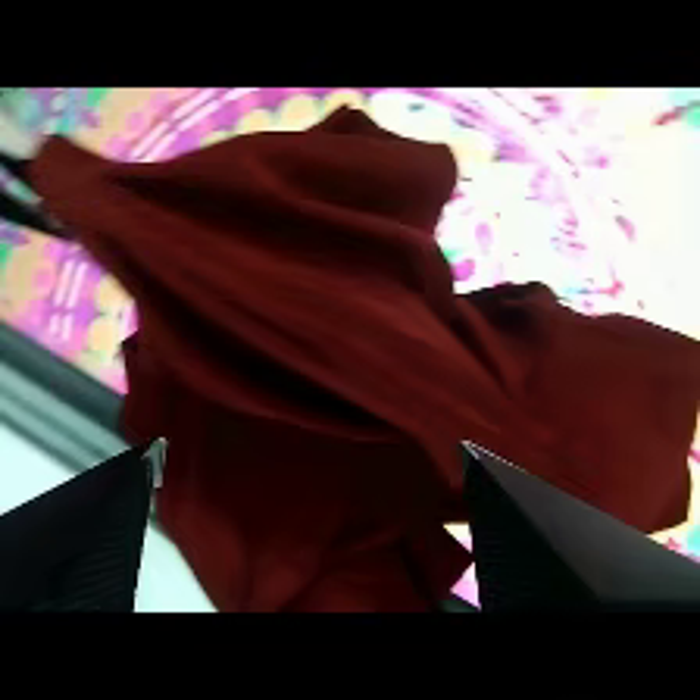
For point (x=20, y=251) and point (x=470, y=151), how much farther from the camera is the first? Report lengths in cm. 13.1
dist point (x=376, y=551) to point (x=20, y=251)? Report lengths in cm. 41.4
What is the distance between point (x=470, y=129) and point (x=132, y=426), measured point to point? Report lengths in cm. 33.2
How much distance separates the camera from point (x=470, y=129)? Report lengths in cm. 51.4
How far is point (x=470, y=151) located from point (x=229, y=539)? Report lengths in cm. 32.3
